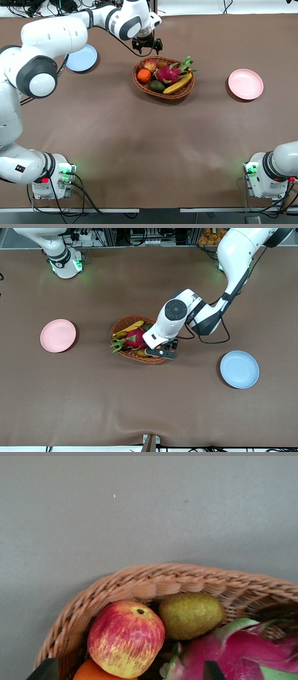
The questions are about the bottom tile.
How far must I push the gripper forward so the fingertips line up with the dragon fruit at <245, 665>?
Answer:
About 4.5 cm.
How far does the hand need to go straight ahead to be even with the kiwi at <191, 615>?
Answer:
About 7.7 cm.
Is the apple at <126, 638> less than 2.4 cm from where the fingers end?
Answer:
No.
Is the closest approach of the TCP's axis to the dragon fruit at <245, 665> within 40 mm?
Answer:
No.
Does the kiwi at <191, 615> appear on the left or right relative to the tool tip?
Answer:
Right.
